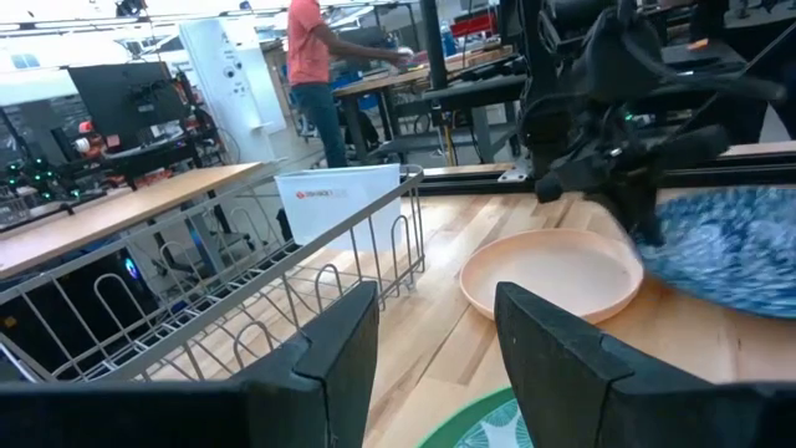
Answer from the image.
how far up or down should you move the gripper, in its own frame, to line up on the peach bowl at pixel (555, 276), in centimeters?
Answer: 15.2 cm down.
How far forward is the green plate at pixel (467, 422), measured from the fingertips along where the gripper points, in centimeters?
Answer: 10.8 cm.
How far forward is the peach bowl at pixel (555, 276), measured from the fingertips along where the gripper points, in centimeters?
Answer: 31.3 cm.
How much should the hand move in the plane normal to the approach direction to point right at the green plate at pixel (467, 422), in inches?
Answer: 1.3 in to the right, 6.1 in down.
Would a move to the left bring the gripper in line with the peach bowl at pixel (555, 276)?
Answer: No.
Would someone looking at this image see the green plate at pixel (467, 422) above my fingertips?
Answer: No.
